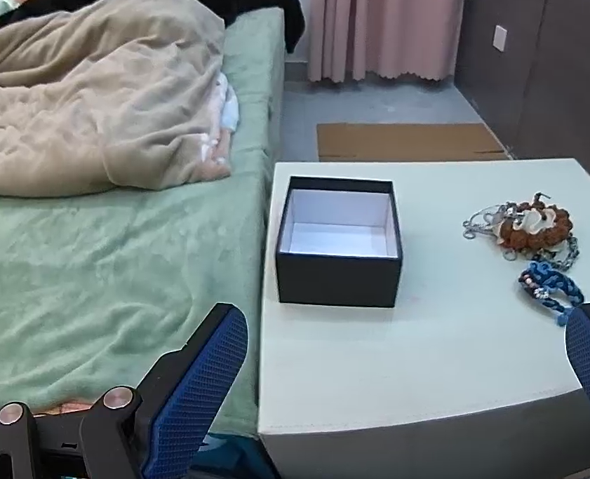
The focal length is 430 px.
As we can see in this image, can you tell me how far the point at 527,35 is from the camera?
117.1 centimetres

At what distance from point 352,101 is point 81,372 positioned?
167.4 centimetres

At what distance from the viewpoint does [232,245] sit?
0.46 m

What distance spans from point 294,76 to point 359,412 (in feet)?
5.94

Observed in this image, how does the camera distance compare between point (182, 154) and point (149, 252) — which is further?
point (182, 154)

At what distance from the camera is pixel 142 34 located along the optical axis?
0.72 m

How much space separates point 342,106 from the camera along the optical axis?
174.1 cm

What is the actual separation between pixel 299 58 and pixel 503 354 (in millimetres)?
1761

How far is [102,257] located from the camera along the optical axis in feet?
1.44

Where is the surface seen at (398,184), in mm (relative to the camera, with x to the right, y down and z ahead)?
(127, -68, 522)

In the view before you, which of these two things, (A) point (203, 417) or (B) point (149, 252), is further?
(B) point (149, 252)

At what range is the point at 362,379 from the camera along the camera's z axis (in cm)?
32.0

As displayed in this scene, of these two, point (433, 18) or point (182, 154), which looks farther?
point (433, 18)

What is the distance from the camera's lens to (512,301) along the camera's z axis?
364 mm

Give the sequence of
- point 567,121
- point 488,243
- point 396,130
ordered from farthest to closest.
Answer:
1. point 396,130
2. point 567,121
3. point 488,243

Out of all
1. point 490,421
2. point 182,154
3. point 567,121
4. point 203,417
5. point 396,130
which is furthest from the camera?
point 396,130

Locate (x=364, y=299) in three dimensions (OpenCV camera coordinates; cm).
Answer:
(5.9, 5.2, 37.0)

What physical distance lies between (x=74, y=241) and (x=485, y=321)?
1.443 ft

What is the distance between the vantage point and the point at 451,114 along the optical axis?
1.66 metres

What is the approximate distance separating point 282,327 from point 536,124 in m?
1.22

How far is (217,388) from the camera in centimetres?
10.3

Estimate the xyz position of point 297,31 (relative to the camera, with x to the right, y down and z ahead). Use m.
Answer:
(-0.018, -0.772, 1.492)

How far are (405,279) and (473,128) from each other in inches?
54.94
